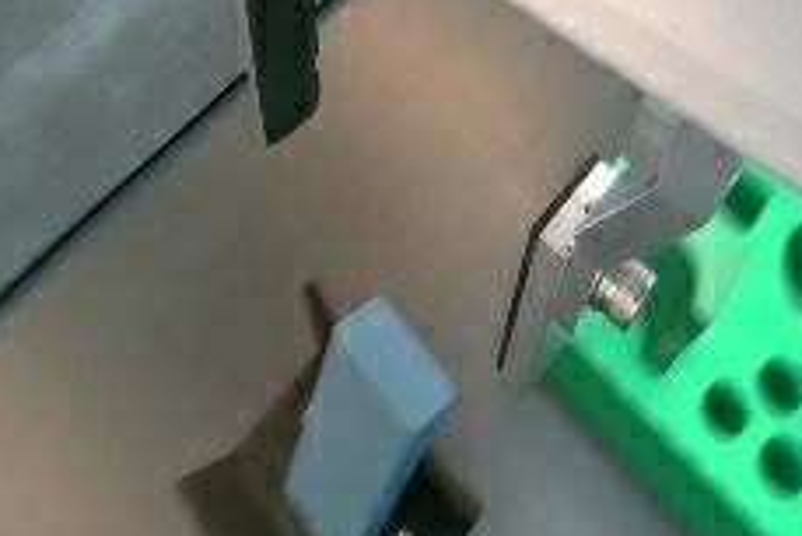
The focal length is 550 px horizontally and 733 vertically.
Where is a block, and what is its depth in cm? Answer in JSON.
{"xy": [379, 397], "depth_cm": 22.4}
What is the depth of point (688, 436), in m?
0.272
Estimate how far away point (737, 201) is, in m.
0.328
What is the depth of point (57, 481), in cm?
33.0
